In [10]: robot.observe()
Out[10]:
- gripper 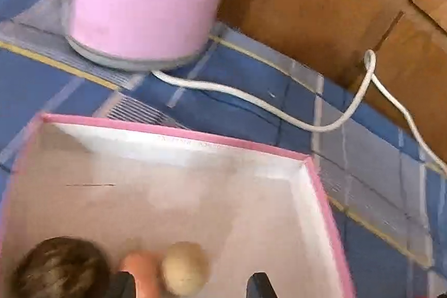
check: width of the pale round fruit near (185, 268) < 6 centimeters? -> yep
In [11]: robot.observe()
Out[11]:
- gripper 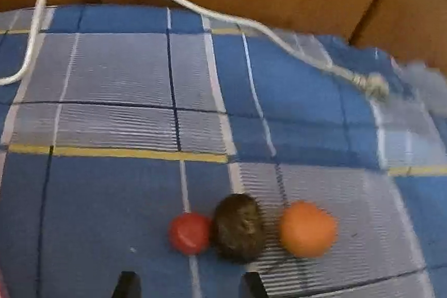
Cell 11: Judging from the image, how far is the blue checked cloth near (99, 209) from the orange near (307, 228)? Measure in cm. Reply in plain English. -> Somewhere around 13.4 centimeters.
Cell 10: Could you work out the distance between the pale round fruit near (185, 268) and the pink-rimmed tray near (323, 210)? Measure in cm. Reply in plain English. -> Roughly 10.6 centimeters in a straight line.
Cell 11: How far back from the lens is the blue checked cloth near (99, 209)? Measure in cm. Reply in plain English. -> Estimated at 20.0 centimeters.
